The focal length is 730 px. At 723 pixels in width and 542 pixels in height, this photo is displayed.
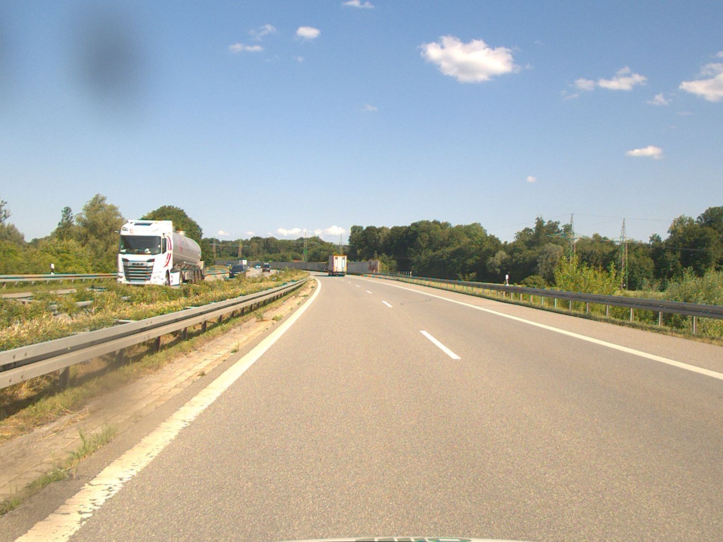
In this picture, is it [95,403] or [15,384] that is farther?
[95,403]

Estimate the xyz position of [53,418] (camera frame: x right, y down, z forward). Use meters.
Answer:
(-3.05, 1.40, 7.31)

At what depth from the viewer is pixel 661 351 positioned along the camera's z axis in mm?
13730

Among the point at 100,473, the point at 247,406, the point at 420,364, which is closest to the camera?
the point at 100,473

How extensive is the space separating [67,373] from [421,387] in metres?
4.27

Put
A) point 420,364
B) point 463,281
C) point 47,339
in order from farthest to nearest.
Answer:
point 463,281
point 420,364
point 47,339

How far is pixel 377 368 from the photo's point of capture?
11.2 metres

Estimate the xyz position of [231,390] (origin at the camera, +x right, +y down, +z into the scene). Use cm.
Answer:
(-165, 144, 931)

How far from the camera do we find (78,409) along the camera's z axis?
781 cm

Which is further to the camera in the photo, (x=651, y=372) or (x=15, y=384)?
(x=651, y=372)

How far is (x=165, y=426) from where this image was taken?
23.3 ft

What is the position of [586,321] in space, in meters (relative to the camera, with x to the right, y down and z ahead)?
(6.60, 1.43, 21.34)

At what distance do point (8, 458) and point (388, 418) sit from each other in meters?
3.48

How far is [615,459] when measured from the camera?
19.3 feet

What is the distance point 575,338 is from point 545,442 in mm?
10491

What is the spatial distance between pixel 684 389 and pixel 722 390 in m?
0.46

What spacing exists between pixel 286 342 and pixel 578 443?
30.9 ft

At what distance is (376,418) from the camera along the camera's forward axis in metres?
7.47

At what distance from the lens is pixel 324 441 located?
21.3 ft

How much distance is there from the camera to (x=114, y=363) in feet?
33.6

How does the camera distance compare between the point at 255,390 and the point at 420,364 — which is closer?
the point at 255,390

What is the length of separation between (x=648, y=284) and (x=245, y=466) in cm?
3112

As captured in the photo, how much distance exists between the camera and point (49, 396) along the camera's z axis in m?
7.76
